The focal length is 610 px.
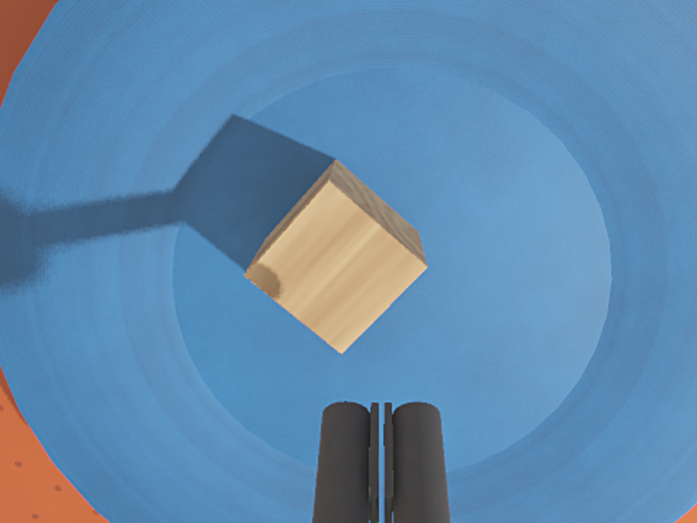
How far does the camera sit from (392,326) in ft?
0.677

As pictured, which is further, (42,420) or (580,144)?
(42,420)

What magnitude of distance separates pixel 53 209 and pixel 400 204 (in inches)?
4.16

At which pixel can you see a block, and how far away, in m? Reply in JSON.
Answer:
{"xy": [339, 257], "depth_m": 0.162}

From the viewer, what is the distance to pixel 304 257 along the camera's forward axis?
0.163 m

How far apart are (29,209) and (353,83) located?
4.08 inches

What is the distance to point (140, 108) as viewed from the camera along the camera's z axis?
17.9 centimetres

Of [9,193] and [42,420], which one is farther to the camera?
[42,420]

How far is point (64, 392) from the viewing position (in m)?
0.205

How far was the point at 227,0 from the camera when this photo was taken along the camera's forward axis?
0.550 ft

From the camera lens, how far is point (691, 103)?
17.0 cm

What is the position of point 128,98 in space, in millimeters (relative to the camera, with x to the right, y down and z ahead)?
(-63, -47, 177)

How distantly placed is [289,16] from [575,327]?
135mm

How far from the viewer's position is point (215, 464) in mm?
221

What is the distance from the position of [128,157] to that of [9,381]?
0.274 ft

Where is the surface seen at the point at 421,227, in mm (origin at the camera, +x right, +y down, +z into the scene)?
(24, -11, 195)

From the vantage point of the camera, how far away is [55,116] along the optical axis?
0.176 meters

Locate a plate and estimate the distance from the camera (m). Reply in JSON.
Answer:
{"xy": [524, 195], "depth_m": 0.190}
